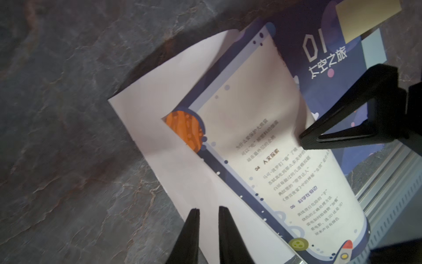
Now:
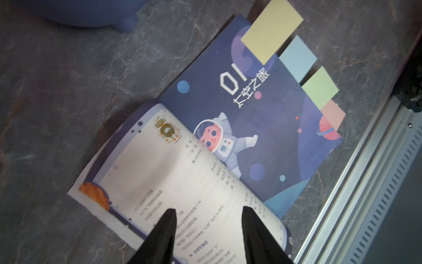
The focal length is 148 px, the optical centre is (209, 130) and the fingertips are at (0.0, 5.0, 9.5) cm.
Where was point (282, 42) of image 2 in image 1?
[368, 28]
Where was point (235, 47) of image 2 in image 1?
[327, 12]
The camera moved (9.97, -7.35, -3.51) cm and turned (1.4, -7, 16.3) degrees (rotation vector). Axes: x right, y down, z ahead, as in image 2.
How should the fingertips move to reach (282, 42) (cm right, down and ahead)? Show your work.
Same point in image 1: (368, 28)
Lens distortion: small
With the camera's turn undone = (368, 28) rotated by (-1.4, 7, -16.3) degrees = (367, -28)
Shift in x = 367 - 282 = 85 px
Pixels from centre = 367 - 209 = 158 px
Depth = (focal length * move right - pixels from centre * move ahead) / shift = (148 * 9.97 - 158 * (-3.51)) / 85 = (1475.56 - (-554.58)) / 85 = 2030.14 / 85 = 23.9 cm
Right of the camera ~ 11.8 cm
Down from the camera ~ -13.3 cm
Offset = (right, down, depth) - fingertips = (11.8, -13.3, 23.9) - (0.0, 5.0, 9.5) = (11.8, -18.3, 14.4) cm
Would the fingertips close on that exact spot? no
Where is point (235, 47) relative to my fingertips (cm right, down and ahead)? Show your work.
Same point in image 1: (327, 12)
Lens distortion: small
With the camera's turn undone = (327, 12) rotated by (-1.4, 7, -16.3) degrees = (314, -26)
Shift in x = 314 - 235 = 79 px
Pixels from centre = 314 - 209 = 105 px
Depth = (focal length * move right - pixels from centre * move ahead) / shift = (148 * 9.97 - 105 * (-3.51)) / 79 = (1475.56 - (-368.55)) / 79 = 1844.11 / 79 = 23.3 cm
Right of the camera ~ 4.1 cm
Down from the camera ~ -12.2 cm
Offset = (right, down, depth) - fingertips = (4.1, -12.2, 23.3) - (0.0, 5.0, 9.5) = (4.1, -17.2, 13.8) cm
Would the fingertips close on that exact spot? no
